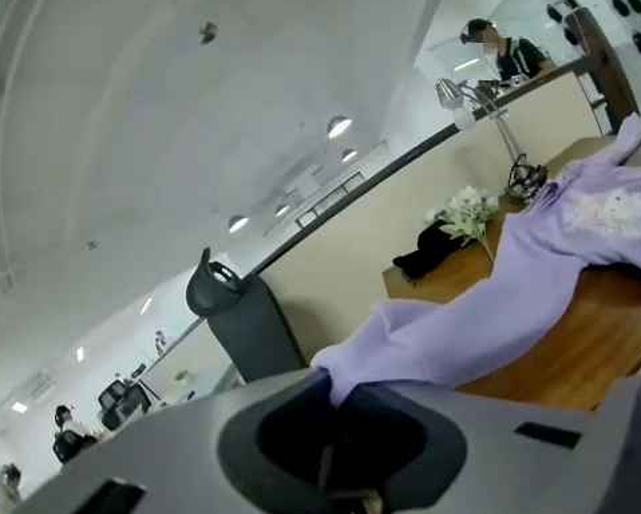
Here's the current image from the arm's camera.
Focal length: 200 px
The camera sees the surface at (200, 162) at a depth of 323 cm.
Measured from the camera, the farther of the surface at (288, 394) and the surface at (432, 208) is the surface at (432, 208).
Seen from the camera, of the surface at (404, 250) and the surface at (439, 280) the further one is the surface at (404, 250).
The estimated depth of the surface at (217, 382) from the camera is 77 cm.
